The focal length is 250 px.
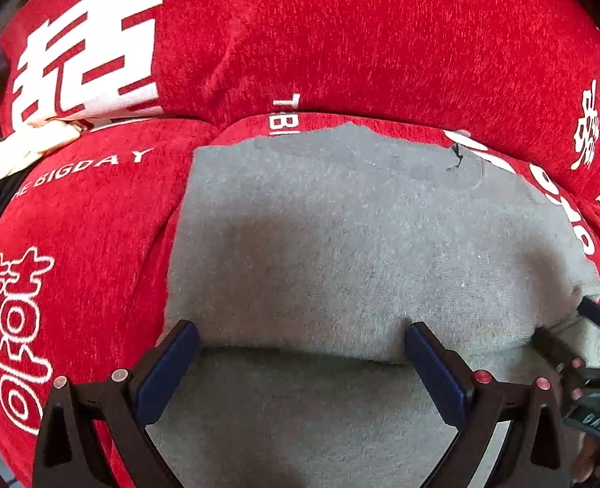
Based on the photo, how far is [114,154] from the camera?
0.708 feet

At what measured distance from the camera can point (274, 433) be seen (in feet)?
0.280

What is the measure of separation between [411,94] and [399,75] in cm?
2.8

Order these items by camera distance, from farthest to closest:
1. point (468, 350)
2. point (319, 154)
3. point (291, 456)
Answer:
1. point (319, 154)
2. point (468, 350)
3. point (291, 456)

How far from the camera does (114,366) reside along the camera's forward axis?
116 mm

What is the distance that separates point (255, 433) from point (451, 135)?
0.367 m

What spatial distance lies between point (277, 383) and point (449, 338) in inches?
3.57

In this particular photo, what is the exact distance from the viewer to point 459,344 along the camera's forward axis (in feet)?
0.346

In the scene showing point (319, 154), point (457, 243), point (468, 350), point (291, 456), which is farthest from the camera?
point (319, 154)

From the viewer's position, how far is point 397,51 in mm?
186

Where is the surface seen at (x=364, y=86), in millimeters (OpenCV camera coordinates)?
(72, -175, 229)

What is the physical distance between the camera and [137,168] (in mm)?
210

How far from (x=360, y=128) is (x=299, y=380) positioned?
0.232m

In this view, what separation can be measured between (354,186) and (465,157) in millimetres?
167

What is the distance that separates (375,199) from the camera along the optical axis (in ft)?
0.536

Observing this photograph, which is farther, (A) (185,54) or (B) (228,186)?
(A) (185,54)

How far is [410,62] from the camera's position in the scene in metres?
0.194

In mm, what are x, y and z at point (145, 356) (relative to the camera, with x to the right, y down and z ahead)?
(-58, 42, 73)

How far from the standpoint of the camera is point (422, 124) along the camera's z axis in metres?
0.264

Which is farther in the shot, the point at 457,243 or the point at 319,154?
the point at 319,154

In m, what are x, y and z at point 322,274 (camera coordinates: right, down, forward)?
(0.012, 0.016, 0.128)

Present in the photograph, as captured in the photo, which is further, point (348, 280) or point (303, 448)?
point (348, 280)

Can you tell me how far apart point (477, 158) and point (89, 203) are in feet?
1.372
